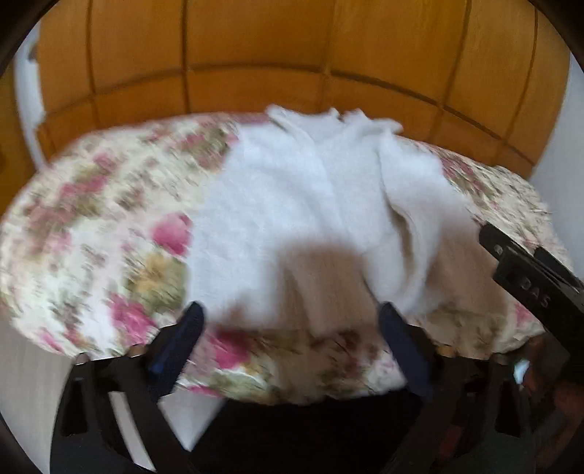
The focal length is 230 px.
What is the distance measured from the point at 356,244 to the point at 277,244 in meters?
0.082

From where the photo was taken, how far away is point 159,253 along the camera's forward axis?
0.215m

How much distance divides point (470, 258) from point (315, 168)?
25.7 centimetres

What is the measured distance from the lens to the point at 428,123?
54.5 centimetres

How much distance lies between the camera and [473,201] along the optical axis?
37.5 centimetres

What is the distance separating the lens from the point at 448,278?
0.658 ft

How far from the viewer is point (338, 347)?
0.179m

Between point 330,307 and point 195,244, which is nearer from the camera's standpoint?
point 330,307

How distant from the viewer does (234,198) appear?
27.0cm

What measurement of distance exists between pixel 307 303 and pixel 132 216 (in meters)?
0.254

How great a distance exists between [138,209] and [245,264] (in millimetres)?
189

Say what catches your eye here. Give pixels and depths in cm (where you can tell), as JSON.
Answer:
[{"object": "orange wooden wardrobe", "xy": [256, 47]}, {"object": "white knitted garment", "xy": [292, 190], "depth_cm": 26.7}]

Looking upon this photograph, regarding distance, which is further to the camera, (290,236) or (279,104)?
(279,104)

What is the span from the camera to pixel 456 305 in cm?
19.6

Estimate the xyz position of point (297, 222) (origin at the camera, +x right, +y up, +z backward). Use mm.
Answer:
(6, 23, -241)

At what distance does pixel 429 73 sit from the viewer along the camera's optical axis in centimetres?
41.3

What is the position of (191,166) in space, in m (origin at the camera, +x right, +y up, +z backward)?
(-0.167, 0.128, -0.334)

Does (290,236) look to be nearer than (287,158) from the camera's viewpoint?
Yes
